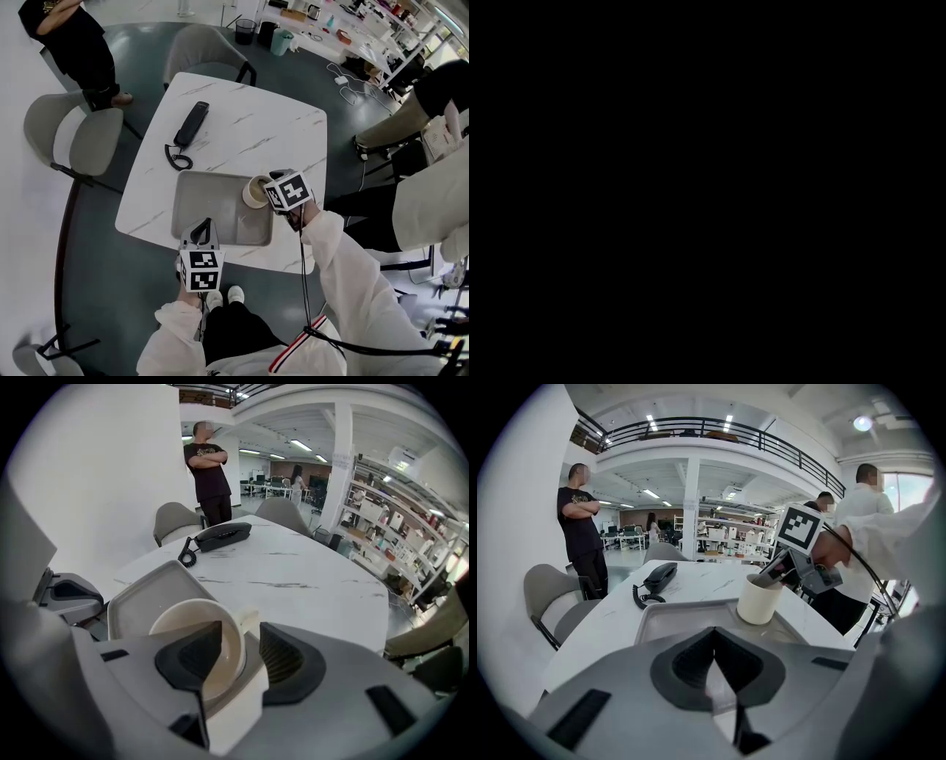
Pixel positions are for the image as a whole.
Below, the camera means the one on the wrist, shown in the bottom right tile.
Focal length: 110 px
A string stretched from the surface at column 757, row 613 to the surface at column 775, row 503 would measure 5.29 m.
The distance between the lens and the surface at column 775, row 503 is 3.77 m.
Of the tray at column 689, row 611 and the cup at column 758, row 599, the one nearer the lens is the cup.
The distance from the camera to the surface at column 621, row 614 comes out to 0.22 m.
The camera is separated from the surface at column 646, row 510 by 4.72 m.
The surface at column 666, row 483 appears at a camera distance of 3.25 m.
